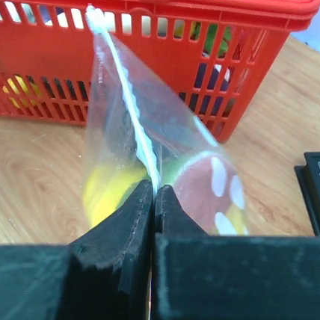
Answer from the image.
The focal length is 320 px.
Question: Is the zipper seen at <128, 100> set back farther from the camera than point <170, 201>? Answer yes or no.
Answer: Yes

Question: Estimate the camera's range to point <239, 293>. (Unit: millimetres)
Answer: Approx. 31 mm

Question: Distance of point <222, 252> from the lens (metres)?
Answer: Approx. 0.033 m

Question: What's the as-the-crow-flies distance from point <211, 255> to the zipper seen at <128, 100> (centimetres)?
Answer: Approx. 14.4 cm

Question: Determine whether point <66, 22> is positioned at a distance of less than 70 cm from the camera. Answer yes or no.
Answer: Yes

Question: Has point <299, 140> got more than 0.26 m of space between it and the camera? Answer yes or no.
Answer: Yes

